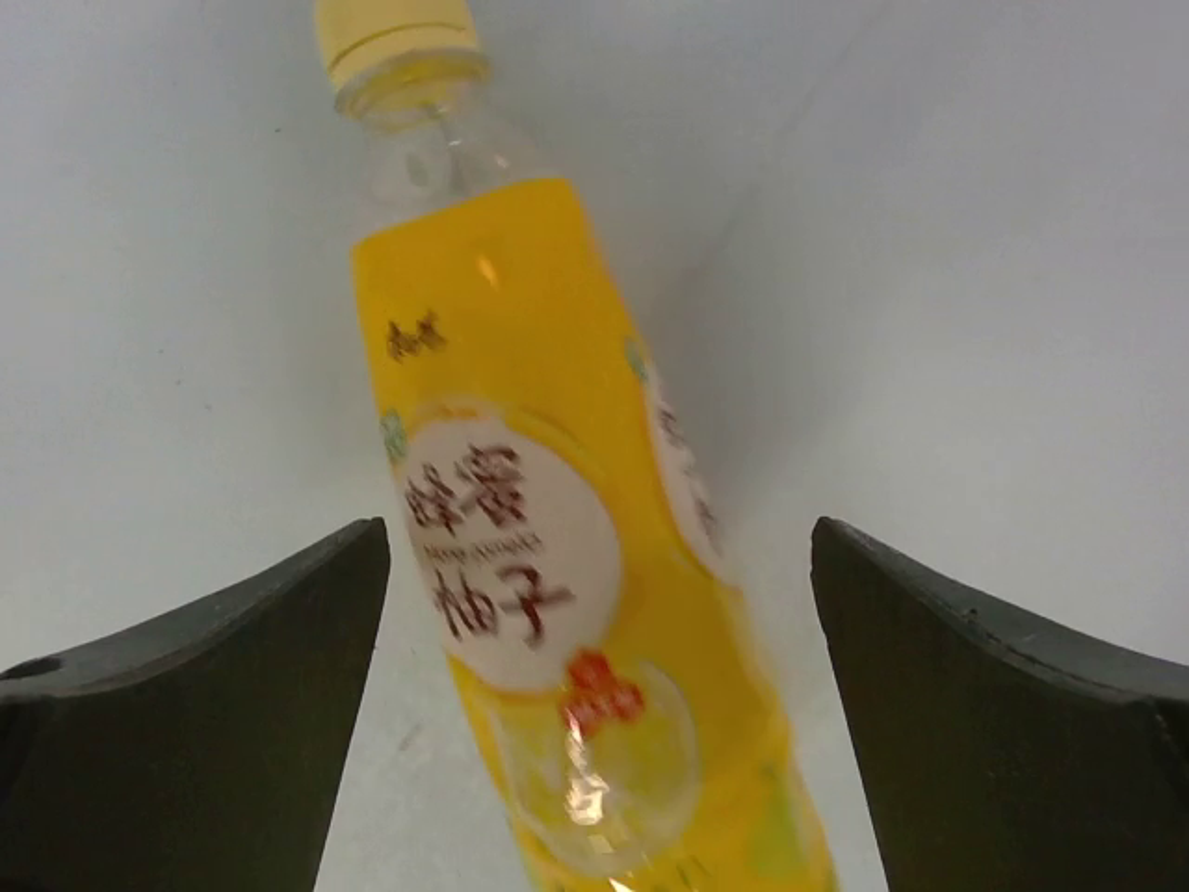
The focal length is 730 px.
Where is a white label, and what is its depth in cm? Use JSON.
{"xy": [513, 537], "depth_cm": 13.0}
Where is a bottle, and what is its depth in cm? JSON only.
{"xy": [628, 720], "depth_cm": 13.1}
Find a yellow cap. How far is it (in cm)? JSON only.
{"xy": [365, 36], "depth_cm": 13.1}
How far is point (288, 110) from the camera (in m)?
0.16
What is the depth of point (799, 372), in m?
0.19
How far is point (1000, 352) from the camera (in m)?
0.20
